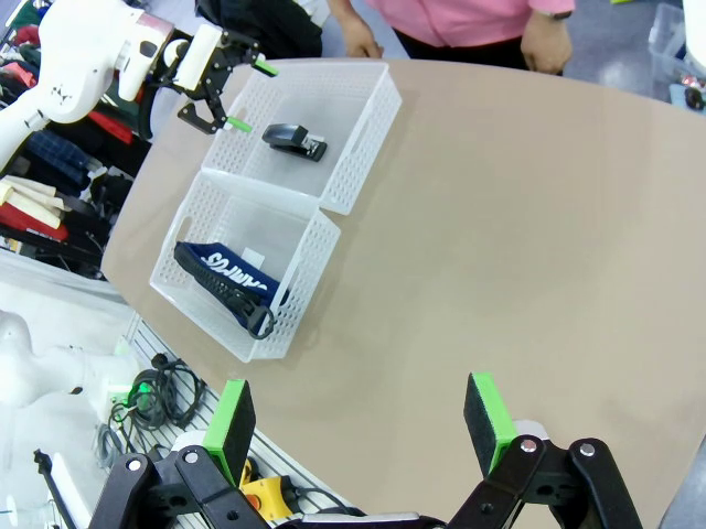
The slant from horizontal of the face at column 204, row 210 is 84 deg.
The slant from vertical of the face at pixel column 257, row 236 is 89 deg.
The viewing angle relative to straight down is 34 deg.
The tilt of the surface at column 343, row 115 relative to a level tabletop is 1 deg.
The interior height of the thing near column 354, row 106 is 7 cm.
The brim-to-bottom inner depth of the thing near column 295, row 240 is 7 cm.
